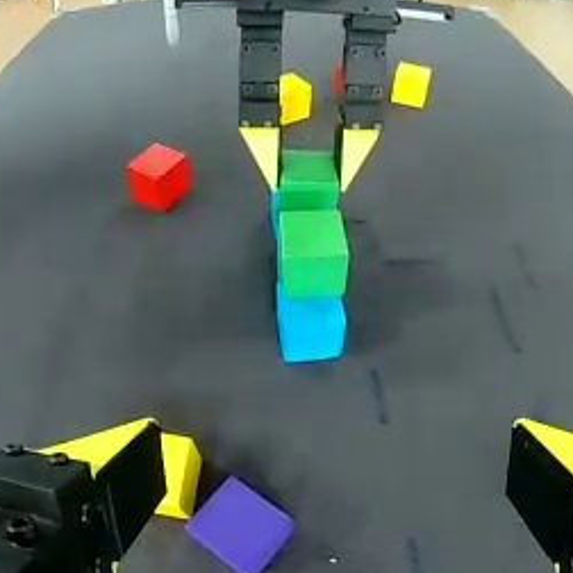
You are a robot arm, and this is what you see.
the red cube at (160, 173) to the green cube at (310, 235) dist ... 128mm
the green cube at (310, 235) real width ... 29mm
the green cube at (310, 235) camera depth ... 219mm
